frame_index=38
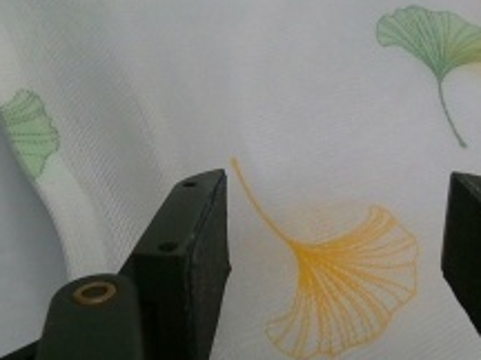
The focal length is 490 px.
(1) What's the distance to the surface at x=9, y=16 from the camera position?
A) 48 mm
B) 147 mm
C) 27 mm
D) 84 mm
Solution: B)
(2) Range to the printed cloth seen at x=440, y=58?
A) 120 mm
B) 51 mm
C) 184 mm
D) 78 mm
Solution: C)
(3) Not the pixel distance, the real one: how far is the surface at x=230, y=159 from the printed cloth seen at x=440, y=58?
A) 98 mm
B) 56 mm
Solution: A)
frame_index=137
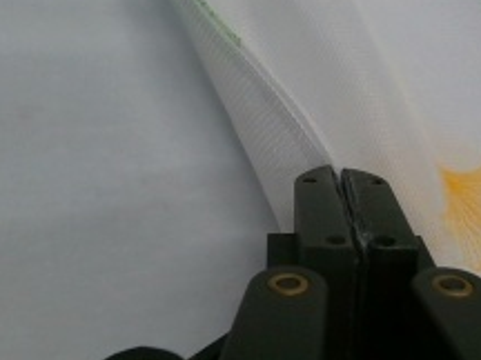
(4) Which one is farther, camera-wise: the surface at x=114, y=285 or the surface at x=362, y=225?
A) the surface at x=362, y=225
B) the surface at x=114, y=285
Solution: B)
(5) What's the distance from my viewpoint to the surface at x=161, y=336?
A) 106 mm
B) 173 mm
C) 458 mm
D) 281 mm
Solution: A)
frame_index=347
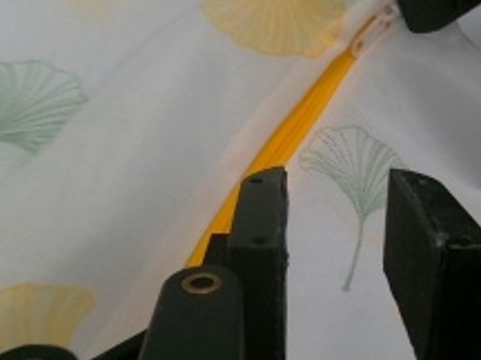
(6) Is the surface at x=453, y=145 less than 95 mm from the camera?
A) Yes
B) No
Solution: B)
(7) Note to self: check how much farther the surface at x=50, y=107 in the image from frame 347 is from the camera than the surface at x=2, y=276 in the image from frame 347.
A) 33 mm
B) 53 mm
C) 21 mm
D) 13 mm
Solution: A)
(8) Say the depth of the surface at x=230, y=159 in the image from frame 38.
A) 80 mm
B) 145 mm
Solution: B)
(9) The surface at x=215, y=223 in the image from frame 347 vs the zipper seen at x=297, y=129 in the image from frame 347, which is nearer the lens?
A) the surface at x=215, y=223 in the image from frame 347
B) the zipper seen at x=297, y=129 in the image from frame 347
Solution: A)
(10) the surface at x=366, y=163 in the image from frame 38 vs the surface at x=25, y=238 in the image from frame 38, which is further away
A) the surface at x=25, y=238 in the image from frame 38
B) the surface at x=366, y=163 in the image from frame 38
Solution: B)
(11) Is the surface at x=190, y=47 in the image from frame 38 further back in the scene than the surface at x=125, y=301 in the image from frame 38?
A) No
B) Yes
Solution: B)
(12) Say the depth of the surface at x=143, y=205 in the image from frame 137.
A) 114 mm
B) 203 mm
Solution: A)
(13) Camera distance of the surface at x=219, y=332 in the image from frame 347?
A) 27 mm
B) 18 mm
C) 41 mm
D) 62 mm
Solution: D)
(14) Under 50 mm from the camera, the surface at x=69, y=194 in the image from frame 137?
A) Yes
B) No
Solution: B)
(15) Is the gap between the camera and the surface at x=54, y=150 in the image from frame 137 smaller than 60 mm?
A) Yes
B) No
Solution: B)
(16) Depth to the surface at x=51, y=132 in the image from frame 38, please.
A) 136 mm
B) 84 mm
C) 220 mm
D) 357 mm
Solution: A)
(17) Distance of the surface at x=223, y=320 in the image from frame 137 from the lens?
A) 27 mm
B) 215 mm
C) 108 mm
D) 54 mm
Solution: C)
